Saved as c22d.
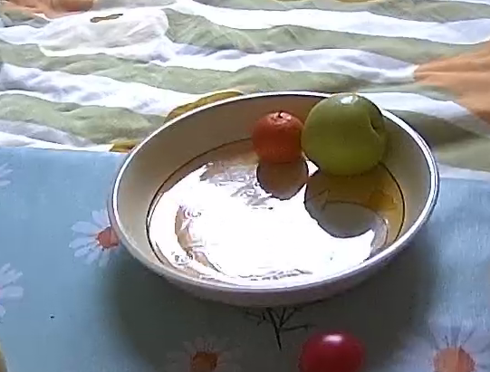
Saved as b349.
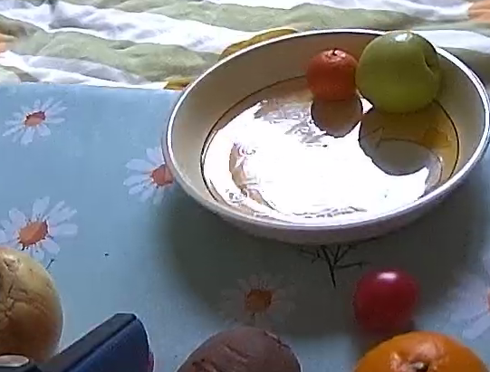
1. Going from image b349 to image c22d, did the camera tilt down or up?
Up
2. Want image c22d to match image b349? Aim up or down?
Down
